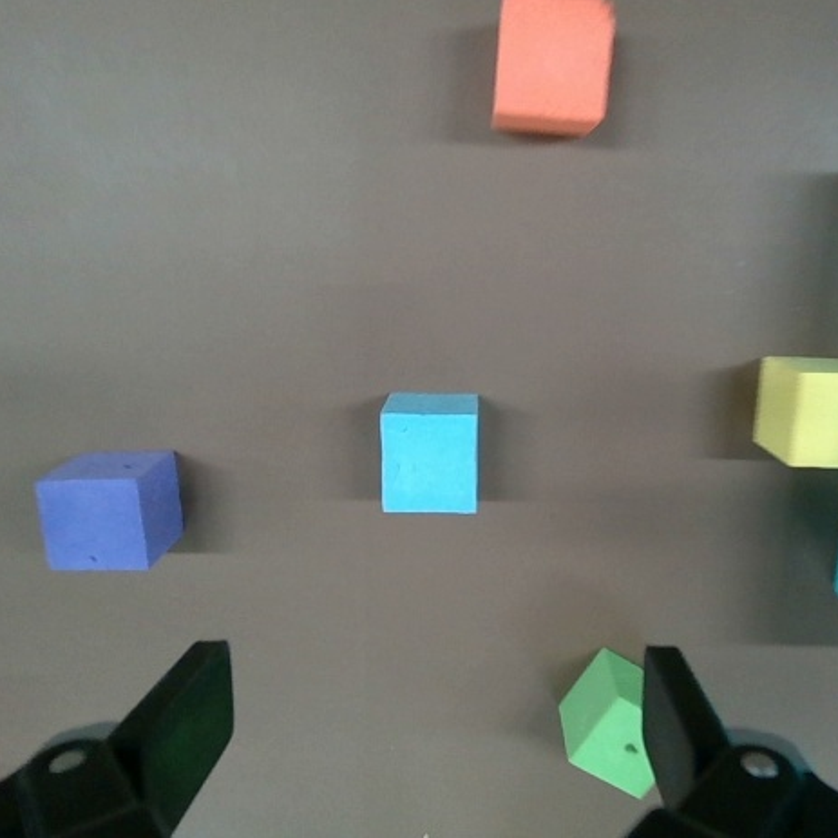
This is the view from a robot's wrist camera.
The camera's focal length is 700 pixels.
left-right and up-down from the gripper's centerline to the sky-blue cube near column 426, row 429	left 2.5 cm, up 1.6 cm
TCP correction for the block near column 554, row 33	right 4.8 cm, up 23.2 cm
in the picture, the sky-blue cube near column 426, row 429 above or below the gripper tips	above
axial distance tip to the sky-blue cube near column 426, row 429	26.0 cm
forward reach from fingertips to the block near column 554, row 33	23.4 cm
